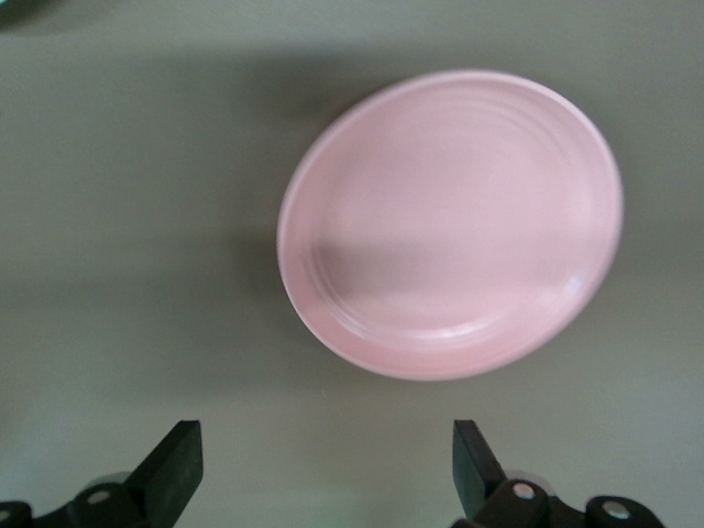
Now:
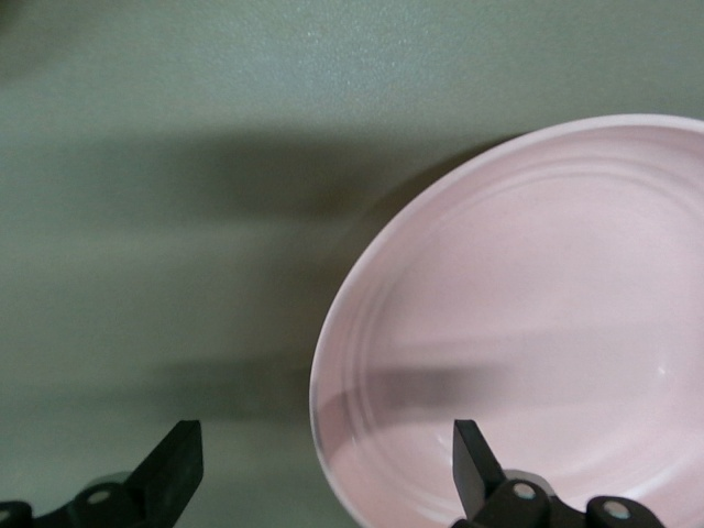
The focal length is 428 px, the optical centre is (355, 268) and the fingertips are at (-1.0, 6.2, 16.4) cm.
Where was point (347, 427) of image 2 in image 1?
[312, 288]
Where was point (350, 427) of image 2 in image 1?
[315, 289]
